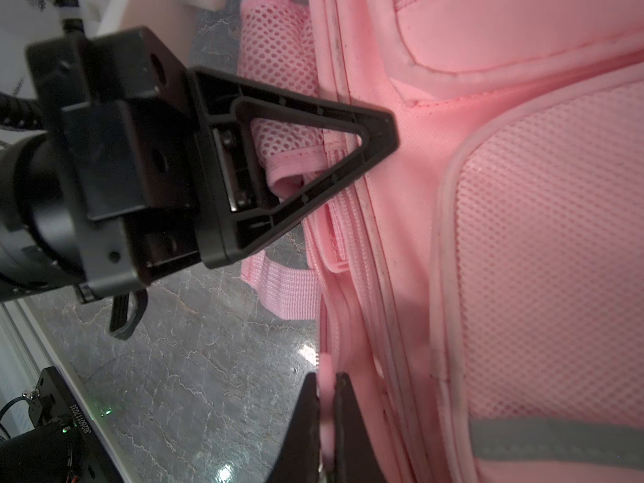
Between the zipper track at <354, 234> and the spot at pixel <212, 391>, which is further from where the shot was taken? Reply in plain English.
Looking at the spot at pixel <212, 391> and the zipper track at <354, 234>, the one further back is the spot at pixel <212, 391>.
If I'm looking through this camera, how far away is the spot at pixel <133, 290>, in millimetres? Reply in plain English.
The spot at pixel <133, 290> lies at roughly 78 millimetres from the camera.
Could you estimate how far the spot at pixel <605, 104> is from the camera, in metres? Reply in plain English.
The range from the camera to the spot at pixel <605, 104> is 0.076 metres.
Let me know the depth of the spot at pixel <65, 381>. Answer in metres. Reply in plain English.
Looking through the camera, the spot at pixel <65, 381> is about 0.370 metres away.
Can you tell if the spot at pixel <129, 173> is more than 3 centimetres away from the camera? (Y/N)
Y
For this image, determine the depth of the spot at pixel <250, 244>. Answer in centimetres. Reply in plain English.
From the viewpoint of this photo, the spot at pixel <250, 244> is 10.2 centimetres away.
